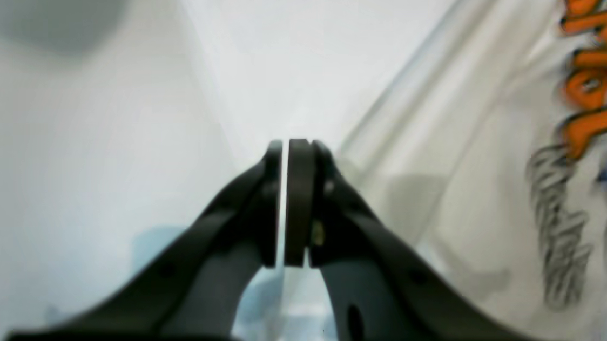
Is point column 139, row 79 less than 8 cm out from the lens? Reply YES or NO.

NO

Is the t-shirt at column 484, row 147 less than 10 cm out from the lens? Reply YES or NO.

NO

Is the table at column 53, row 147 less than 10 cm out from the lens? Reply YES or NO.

NO

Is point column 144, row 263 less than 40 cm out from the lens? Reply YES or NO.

YES

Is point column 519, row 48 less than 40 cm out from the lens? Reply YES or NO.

YES

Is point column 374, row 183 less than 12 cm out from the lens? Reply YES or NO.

NO

